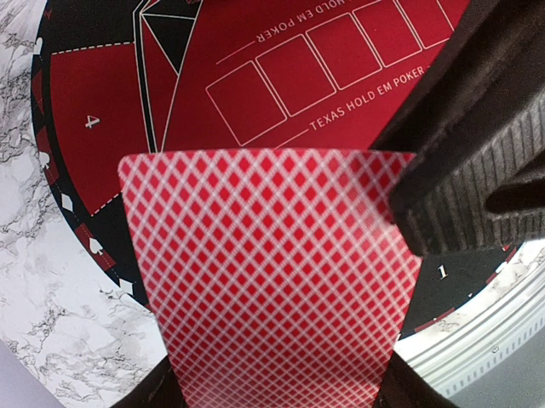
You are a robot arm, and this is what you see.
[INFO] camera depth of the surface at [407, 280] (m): 0.06
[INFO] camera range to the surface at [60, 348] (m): 0.24
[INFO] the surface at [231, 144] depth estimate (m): 0.18
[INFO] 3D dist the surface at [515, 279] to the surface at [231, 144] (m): 0.31
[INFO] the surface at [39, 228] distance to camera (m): 0.20
